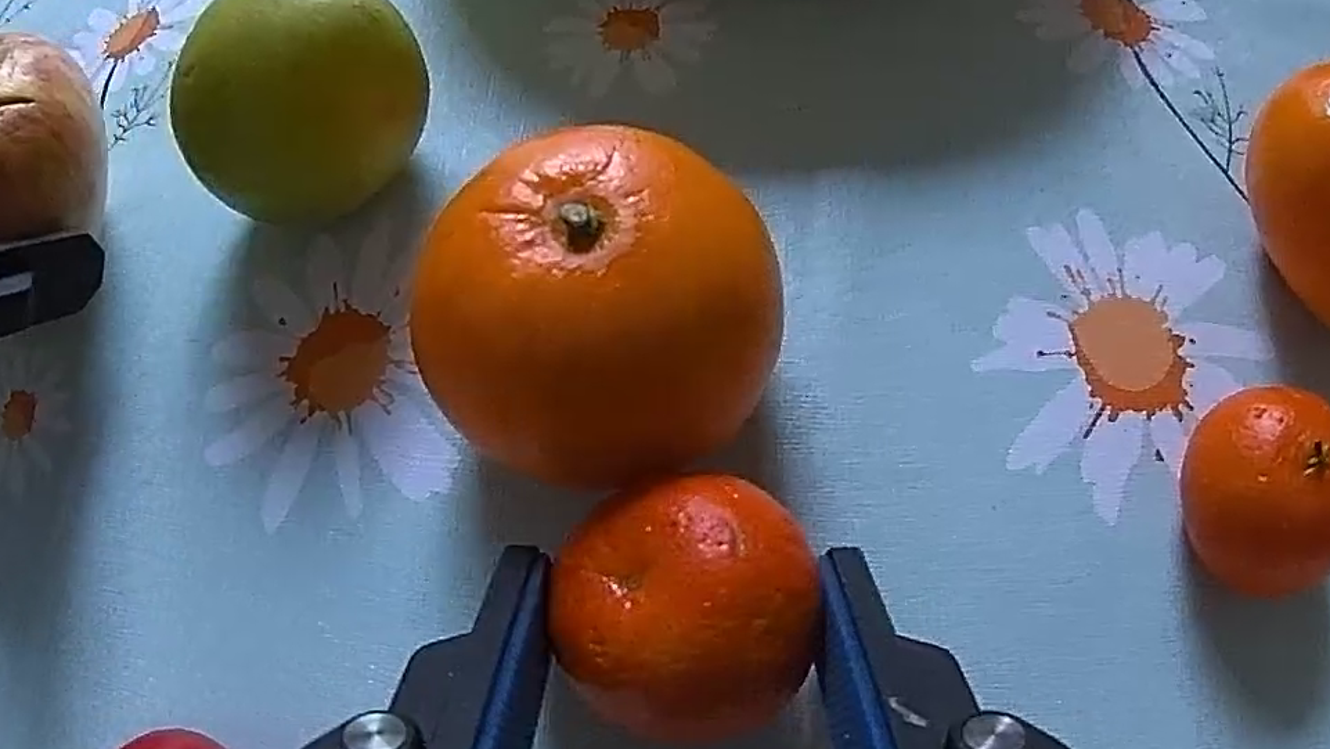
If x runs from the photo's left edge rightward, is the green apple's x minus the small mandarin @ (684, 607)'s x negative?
yes
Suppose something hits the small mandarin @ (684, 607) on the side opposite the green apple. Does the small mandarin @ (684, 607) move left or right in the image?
left
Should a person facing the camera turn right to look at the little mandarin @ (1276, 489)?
no
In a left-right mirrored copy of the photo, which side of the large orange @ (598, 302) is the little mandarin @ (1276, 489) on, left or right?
left
